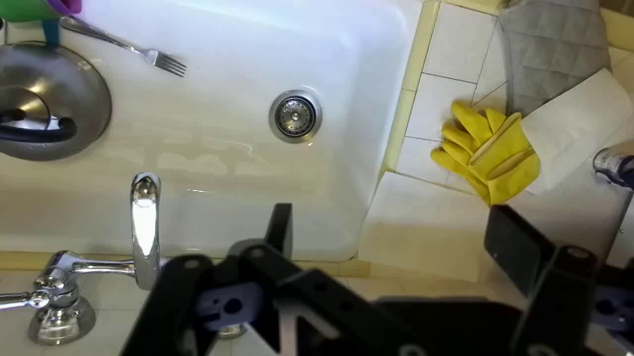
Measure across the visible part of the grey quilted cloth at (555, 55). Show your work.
Actual size ≈ 15.6 cm
Opposite edges: (506, 59), (607, 51)
Size in pixels = √((607 - 506)² + (59 - 51)²) = 101 px
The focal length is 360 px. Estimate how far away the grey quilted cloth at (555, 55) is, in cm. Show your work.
Depth = focal length × actual size / size in pixels = 360 × 15.6 / 101 = 55.6 cm
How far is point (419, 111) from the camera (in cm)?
57.7
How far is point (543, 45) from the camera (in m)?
0.55
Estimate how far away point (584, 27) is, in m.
0.55
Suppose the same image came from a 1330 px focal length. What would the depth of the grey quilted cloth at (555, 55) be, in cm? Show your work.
Depth = focal length × actual size / size in pixels = 1330 × 15.6 / 101 = 205.4 cm
